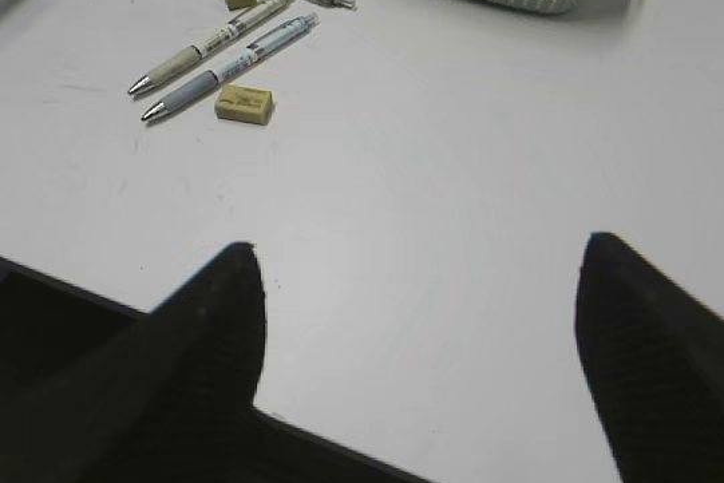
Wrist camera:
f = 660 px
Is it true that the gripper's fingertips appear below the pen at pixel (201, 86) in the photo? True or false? true
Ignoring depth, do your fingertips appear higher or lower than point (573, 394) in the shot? higher
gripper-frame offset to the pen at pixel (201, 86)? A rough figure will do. left: 6 inches, down: 3 inches, forward: 13 inches
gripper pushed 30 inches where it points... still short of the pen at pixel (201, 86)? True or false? false
